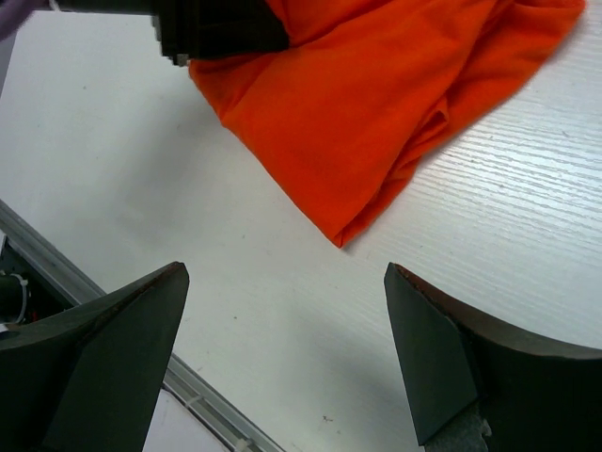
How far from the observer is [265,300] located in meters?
0.30

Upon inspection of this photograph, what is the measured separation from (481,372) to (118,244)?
0.41m

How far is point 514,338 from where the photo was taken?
0.08 m

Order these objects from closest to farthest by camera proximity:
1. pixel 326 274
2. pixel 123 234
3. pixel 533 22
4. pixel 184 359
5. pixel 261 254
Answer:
pixel 533 22, pixel 326 274, pixel 261 254, pixel 184 359, pixel 123 234

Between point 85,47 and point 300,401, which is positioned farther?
point 85,47

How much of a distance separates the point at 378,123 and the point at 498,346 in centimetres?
19.0

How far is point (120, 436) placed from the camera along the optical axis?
9.7cm

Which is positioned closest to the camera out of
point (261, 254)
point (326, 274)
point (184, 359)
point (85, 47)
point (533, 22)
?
point (533, 22)

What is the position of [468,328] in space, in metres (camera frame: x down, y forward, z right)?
(0.022, 0.084, 0.038)

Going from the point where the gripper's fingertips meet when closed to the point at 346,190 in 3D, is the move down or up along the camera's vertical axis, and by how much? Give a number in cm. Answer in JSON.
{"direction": "up", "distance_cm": 4.4}

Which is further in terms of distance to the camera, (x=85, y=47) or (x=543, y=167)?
(x=85, y=47)

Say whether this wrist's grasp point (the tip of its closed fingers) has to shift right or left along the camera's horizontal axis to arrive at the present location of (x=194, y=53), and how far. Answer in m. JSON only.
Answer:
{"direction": "left", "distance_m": 0.066}

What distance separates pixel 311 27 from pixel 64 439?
27.7 cm

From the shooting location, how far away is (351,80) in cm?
24.1

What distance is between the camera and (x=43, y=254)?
0.49 m

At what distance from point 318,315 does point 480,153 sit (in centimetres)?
15.6

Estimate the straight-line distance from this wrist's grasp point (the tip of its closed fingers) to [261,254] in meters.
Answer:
0.16

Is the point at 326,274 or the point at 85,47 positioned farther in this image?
the point at 85,47

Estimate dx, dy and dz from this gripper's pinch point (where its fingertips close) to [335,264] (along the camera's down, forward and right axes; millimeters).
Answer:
(7, 121, 31)

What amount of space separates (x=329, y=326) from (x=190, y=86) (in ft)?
0.89

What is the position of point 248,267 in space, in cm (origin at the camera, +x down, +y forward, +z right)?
(3.1, 31.2, -4.4)

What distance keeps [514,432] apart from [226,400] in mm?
290

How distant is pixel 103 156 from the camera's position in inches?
17.24

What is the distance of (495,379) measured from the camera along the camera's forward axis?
6.8 centimetres

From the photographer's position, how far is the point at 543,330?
20.3 cm

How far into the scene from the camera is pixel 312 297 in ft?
0.91

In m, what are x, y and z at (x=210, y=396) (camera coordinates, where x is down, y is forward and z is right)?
(0.146, 0.324, -0.081)
